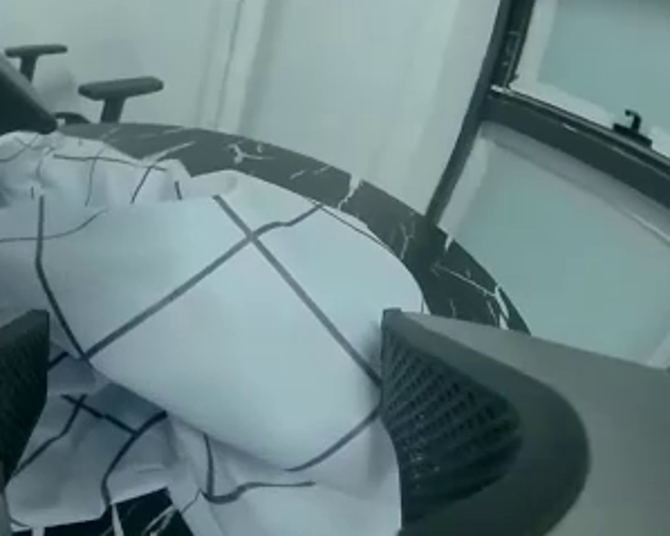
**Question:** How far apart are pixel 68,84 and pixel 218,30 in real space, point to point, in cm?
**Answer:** 66.0 centimetres

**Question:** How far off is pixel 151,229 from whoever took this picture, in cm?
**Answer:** 11.0 centimetres

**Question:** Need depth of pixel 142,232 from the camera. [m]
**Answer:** 0.110 metres

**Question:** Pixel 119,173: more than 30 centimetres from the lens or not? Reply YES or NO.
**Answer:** NO

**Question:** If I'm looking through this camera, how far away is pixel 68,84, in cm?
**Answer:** 88.8 centimetres

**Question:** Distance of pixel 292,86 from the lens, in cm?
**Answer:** 108.4 centimetres

